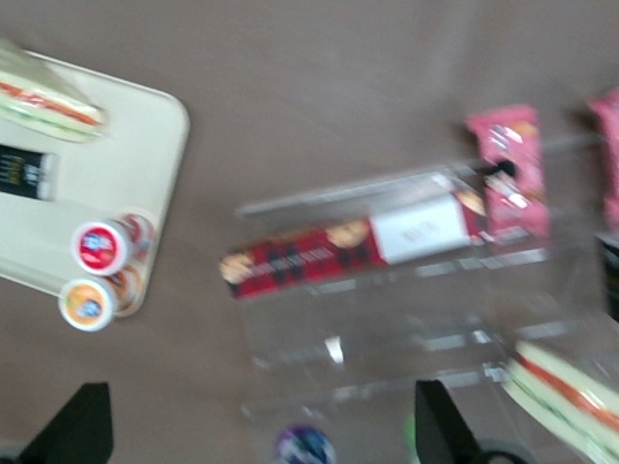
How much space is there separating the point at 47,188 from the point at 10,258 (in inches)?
4.17

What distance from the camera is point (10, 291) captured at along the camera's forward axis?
0.625m

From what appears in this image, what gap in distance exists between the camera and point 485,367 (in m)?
0.576

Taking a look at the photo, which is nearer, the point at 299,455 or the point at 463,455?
the point at 463,455

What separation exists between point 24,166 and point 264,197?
27.1cm

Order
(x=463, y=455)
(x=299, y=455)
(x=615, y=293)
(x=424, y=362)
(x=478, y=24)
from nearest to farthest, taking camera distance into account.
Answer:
(x=463, y=455) → (x=299, y=455) → (x=615, y=293) → (x=478, y=24) → (x=424, y=362)

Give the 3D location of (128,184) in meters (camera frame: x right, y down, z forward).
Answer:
(-0.207, -0.054, 0.587)

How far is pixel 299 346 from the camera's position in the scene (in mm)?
597

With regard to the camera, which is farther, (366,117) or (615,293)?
(366,117)

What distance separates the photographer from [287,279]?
47.2 centimetres

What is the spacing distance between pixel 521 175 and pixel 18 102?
51.1 cm

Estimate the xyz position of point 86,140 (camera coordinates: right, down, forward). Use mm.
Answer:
(-256, -105, 584)

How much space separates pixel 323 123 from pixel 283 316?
0.222 m

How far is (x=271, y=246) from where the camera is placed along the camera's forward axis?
476 mm

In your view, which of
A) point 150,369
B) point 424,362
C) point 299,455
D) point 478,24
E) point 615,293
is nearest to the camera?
point 299,455

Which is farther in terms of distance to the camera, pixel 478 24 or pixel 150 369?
pixel 150 369

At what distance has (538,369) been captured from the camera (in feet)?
1.319

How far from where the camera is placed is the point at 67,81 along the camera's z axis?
577 millimetres

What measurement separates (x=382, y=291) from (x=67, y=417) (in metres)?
0.478

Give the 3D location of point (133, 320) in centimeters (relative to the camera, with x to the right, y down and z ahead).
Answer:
(-20.8, 10.5, 61.5)

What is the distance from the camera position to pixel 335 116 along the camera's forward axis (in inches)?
21.80

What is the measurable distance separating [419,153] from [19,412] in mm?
579

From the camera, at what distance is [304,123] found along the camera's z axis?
558 millimetres
